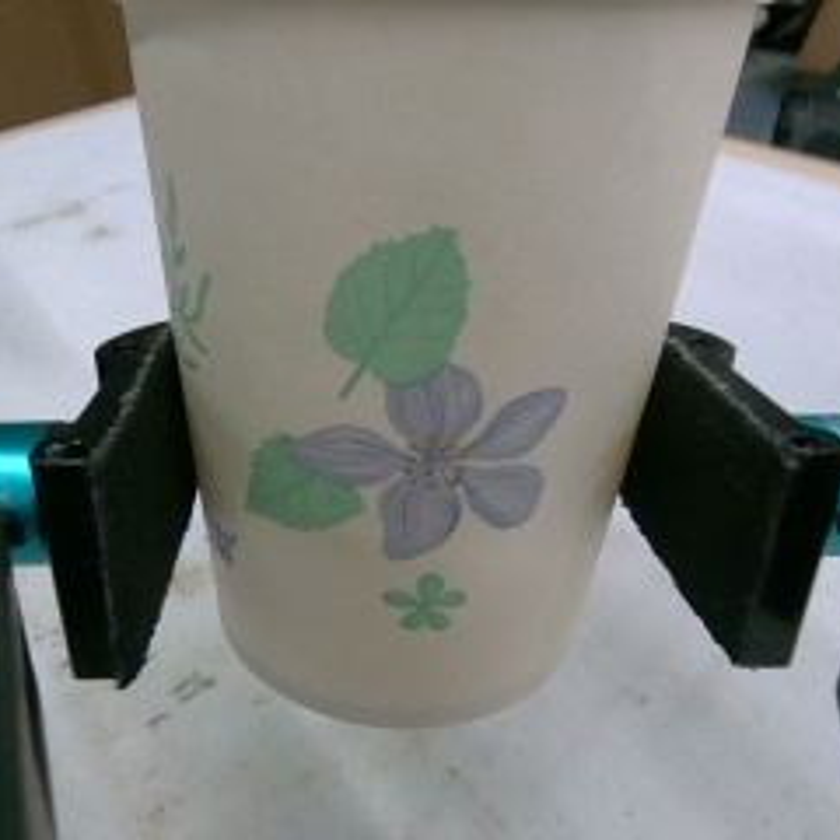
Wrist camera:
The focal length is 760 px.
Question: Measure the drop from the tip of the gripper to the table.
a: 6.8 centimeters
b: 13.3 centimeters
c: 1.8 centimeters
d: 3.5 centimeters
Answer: a: 6.8 centimeters

